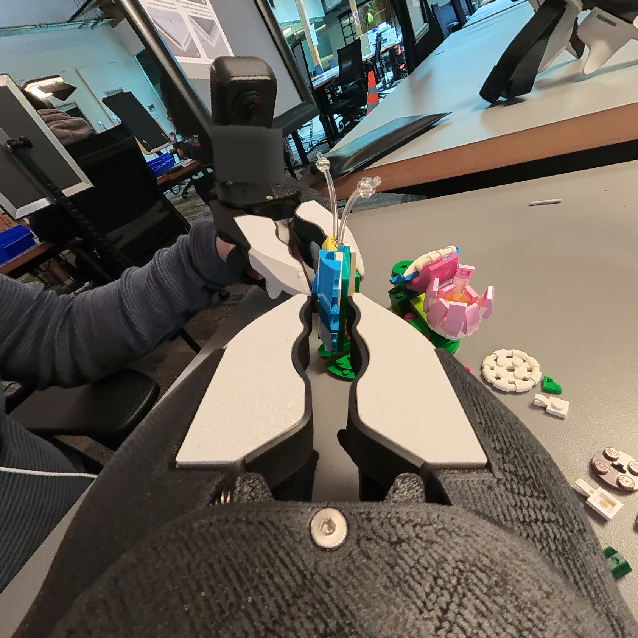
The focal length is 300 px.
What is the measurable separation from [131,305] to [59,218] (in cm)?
162.2

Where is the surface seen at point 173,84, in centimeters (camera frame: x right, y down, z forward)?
(-13.6, -22.2, 29.3)

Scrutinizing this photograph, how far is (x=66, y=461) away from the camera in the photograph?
305 millimetres

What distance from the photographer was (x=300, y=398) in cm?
7.9

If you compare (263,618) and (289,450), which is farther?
(289,450)

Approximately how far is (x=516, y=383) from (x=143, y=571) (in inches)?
6.82

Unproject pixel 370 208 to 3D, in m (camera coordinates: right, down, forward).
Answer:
(0.075, -0.157, 0.429)

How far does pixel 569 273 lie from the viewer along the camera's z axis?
0.204 metres

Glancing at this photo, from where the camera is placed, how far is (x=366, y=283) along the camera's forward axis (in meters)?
0.285

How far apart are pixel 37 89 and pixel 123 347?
2.494m

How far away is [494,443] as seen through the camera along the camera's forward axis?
0.216 ft

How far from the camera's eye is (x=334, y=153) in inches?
16.83

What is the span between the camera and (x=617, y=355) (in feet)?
0.502

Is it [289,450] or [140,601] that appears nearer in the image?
[140,601]

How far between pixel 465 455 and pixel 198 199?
5278mm

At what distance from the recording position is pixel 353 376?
0.207 meters

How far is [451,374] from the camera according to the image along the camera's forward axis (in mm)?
84

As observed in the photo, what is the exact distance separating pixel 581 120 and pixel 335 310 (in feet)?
1.082

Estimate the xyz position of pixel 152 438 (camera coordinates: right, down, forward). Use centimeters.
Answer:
(-3.7, 2.7, 7.0)

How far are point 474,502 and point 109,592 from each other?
0.196 feet

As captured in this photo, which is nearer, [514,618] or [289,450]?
[514,618]
